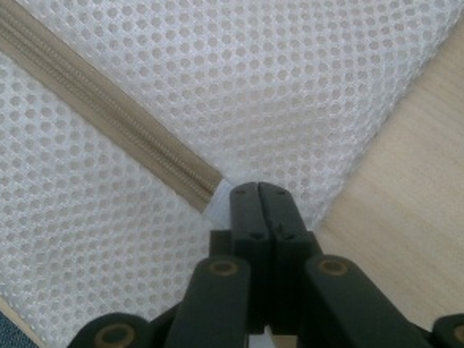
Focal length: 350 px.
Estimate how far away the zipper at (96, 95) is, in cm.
11.7
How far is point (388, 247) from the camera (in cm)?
10.9
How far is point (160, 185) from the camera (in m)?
0.111
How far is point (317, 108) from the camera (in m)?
0.107
